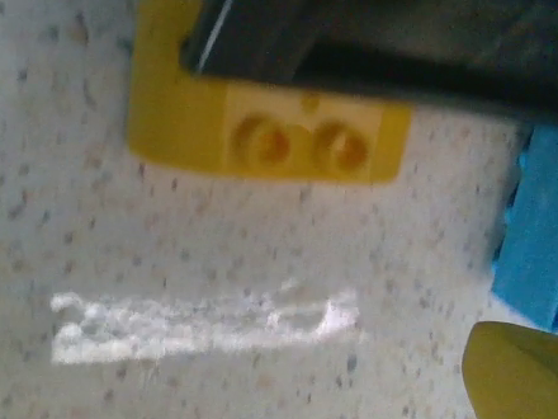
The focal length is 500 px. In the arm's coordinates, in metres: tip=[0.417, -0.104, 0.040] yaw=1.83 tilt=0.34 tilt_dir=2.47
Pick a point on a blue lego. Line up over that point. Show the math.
Blue lego: at (556, 263)
Where the gripper would land: (186, 278)
Offset right in the image ~ 0.087 m
Offset up in the image ~ 0.003 m
Image right, in the arm's axes = (cos(yaw), sin(yaw)) = (cos(1.83), sin(1.83)) = (-0.256, 0.967)
Image up, in the arm's axes = (-sin(yaw), cos(yaw)) = (-0.967, -0.256)
Move = offset right * image right + offset up * image up = 0.087 * (-0.256, 0.967) + 0.003 * (-0.967, -0.256) = (-0.025, 0.083) m
Goal = tip + move = (0.417, -0.104) + (-0.025, 0.083) = (0.392, -0.021) m
Length of the move = sqrt((-0.025)**2 + 0.083**2) = 0.087 m
Lined up already (within 0.02 m)? 0.087 >= 0.02, so no
